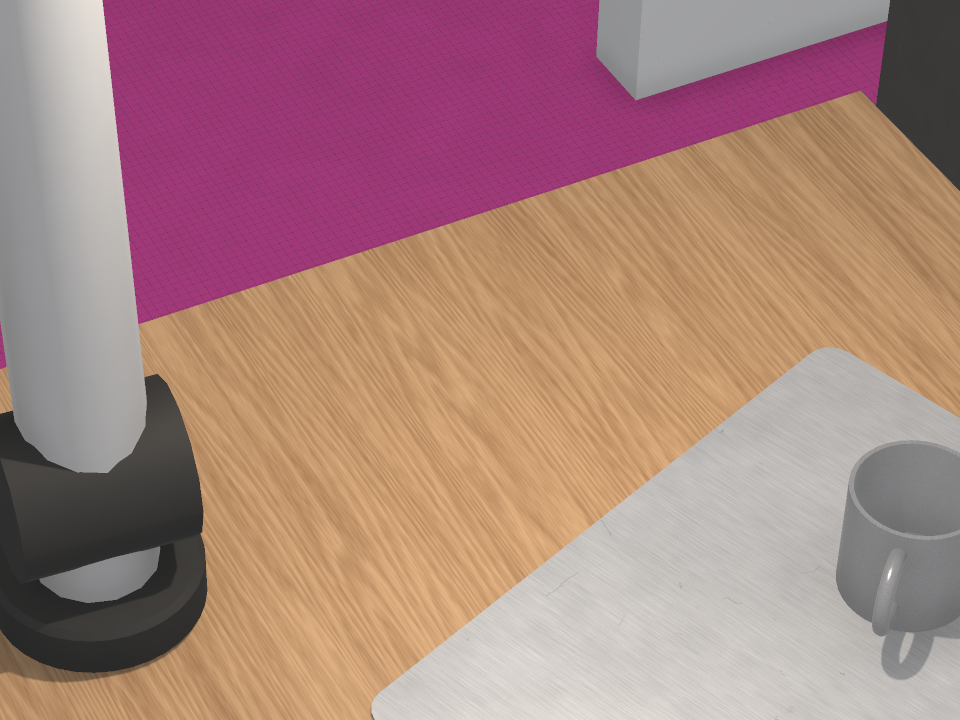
The mug at [895, 561] is at a depth of 1.8 metres.
The distance separating point [88, 587] and the mug at [895, 561] is roughly 0.5 metres.
Relative to the camera, point [25, 498] sits at a depth of 1.7 metres.
The camera sees point [88, 587] at a depth of 1.8 metres.
